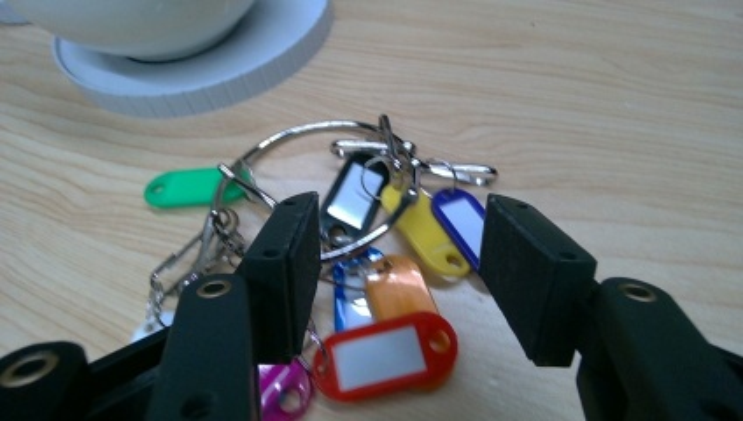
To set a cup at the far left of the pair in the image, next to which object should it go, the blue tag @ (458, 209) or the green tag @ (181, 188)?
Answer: the green tag
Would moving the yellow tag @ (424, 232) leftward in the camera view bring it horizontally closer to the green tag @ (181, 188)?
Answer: yes
